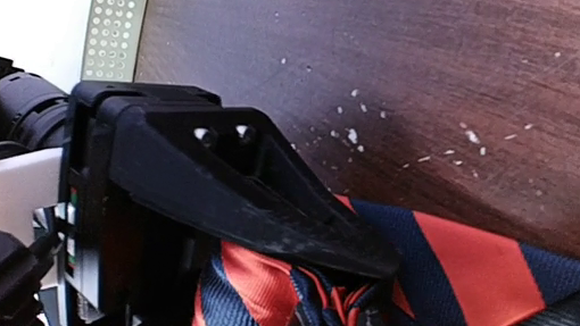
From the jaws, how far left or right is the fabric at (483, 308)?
It's 3.8 cm right.
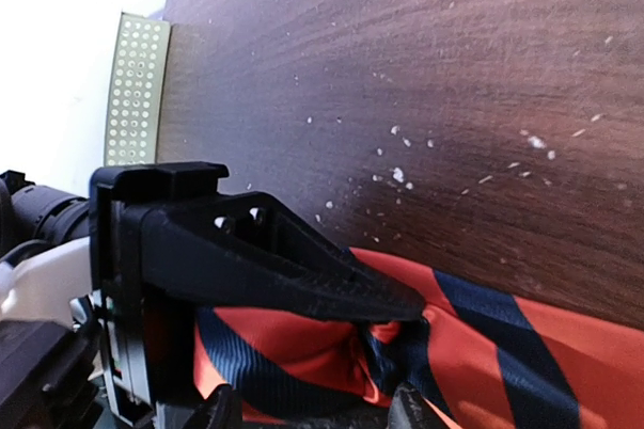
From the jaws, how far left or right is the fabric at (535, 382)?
It's 5.6 cm right.
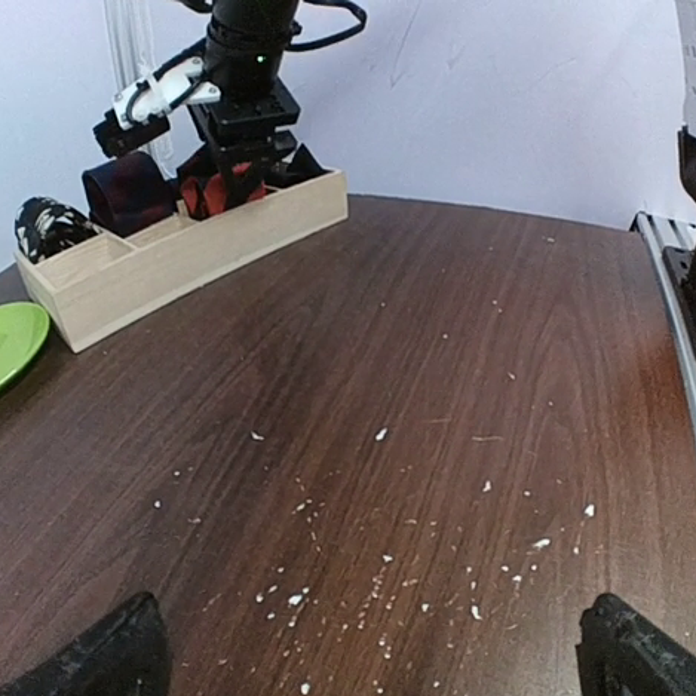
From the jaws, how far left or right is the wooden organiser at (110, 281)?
It's 20.1 cm left.
